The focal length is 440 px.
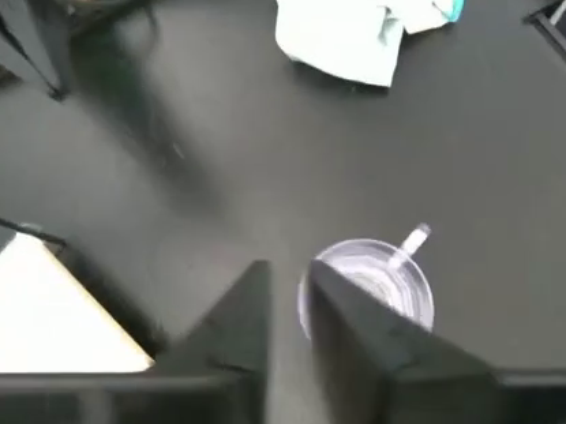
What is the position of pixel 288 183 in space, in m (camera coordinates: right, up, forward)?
(0.004, 0.023, 0.358)

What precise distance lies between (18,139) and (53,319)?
192 mm

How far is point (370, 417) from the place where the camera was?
0.066 meters

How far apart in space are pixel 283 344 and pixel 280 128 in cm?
17.2

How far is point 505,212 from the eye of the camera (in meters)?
0.335

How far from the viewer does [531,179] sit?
338mm

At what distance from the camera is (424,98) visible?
1.184ft

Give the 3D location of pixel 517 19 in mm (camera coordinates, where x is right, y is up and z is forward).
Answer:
(189, 156, 367)

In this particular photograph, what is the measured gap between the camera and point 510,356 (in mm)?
314

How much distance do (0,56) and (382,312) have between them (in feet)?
0.639

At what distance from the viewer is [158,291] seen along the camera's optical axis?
0.349 meters

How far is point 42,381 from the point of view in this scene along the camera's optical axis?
0.034 metres

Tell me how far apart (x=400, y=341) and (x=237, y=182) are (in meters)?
0.304

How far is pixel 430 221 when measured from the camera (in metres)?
0.340

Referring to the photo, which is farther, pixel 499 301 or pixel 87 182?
pixel 87 182

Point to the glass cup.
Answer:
(368, 284)

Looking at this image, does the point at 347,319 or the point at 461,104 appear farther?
the point at 461,104

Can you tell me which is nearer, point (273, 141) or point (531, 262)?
point (531, 262)
